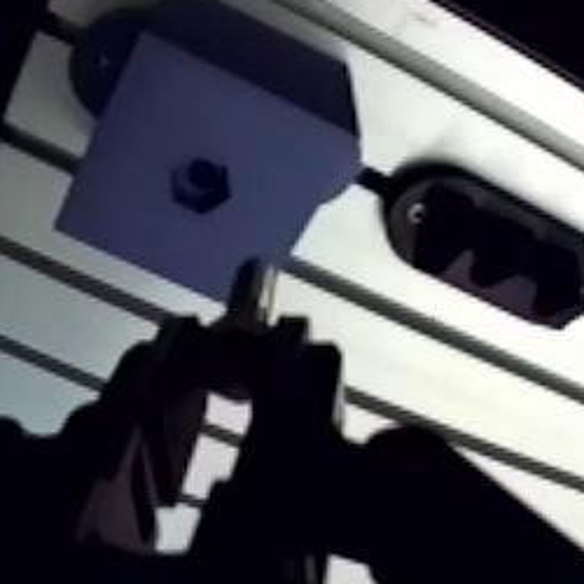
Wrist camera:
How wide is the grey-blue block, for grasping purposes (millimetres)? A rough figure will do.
Close to 75 millimeters.
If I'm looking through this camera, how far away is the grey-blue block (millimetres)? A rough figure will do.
The grey-blue block sits about 272 millimeters away.
